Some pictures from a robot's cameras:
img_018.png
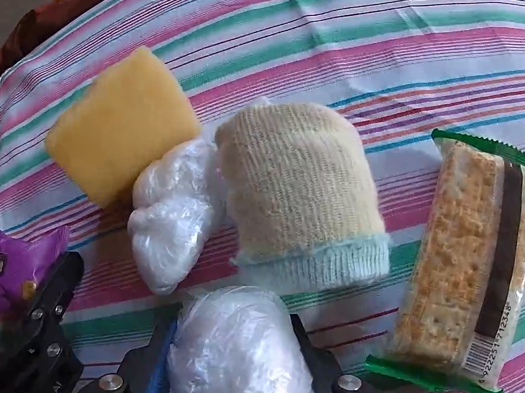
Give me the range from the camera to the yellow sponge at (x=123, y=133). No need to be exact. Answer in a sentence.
The z-distance from the camera to the yellow sponge at (x=123, y=133) is 13cm.
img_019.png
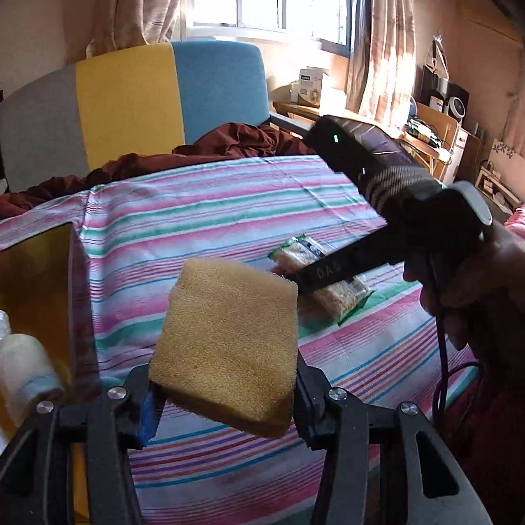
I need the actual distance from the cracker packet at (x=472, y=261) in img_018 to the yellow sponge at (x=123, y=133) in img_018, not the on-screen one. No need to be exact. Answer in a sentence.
The cracker packet at (x=472, y=261) in img_018 and the yellow sponge at (x=123, y=133) in img_018 sit about 15cm from each other.
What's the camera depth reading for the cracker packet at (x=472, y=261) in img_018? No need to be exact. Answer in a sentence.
Relative to the camera, the cracker packet at (x=472, y=261) in img_018 sits at a depth of 9cm.
